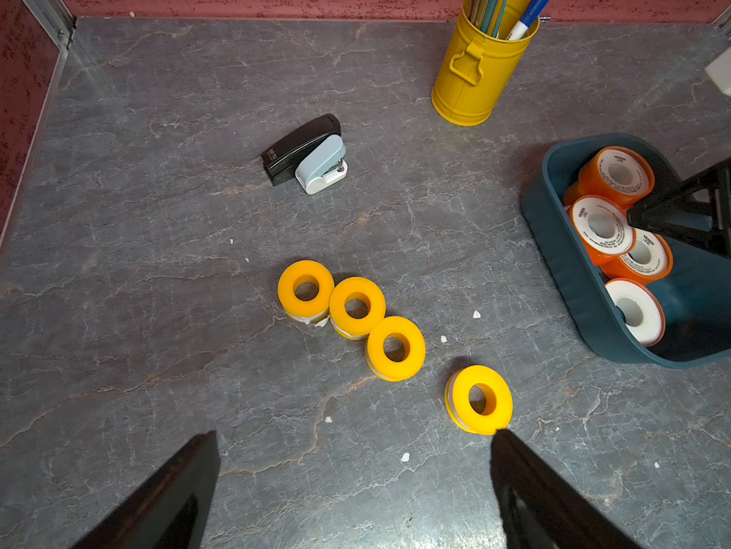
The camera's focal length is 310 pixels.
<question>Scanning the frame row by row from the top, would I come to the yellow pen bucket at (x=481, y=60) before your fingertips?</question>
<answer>Yes.</answer>
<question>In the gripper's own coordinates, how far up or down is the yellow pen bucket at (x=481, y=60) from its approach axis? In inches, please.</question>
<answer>5.2 inches up.</answer>
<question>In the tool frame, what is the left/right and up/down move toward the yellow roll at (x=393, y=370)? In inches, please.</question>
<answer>1.6 inches to the right / 4.9 inches down.</answer>
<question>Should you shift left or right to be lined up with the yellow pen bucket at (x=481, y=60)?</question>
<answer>Right.</answer>
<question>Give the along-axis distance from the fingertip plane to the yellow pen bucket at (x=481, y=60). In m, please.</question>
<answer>Approx. 0.359 metres.</answer>
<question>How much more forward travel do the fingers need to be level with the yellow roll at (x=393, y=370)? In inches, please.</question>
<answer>Approx. 6.3 inches.</answer>
